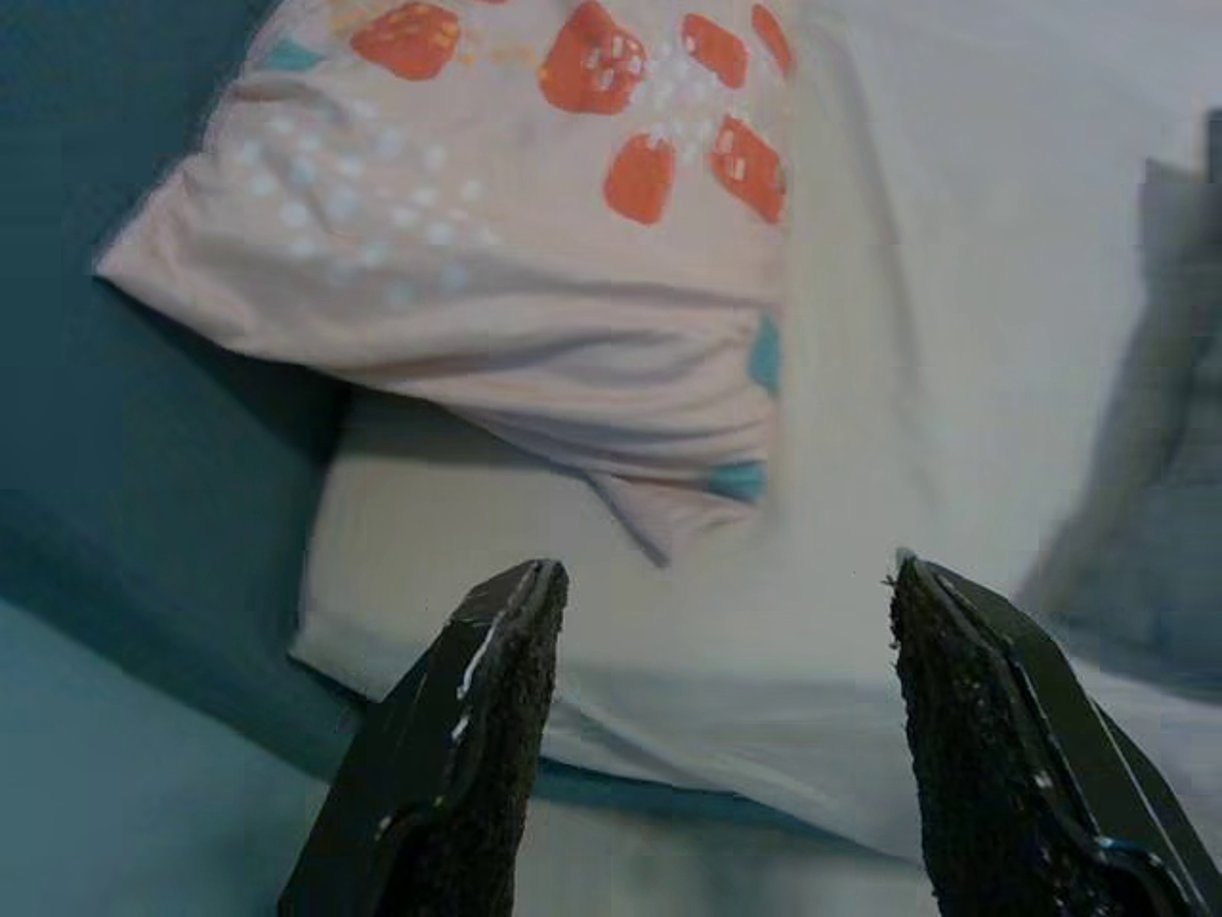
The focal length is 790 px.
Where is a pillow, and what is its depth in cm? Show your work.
Position in the image: (503, 211)
Endpoints: (250, 58), (778, 312)
Span in the image = sqrt((778 - 250)**2 + (312 - 58)**2) = 586 px
Physical span ~ 31.6 cm
Distance from the camera = focal length * physical span / span in the image = 790 * 31.6 / 586 = 42.6 cm
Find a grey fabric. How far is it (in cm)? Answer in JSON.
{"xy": [163, 459], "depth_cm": 38.7}
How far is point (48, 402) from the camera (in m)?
0.325
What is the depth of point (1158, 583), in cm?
35.6
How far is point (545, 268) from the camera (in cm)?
39.6
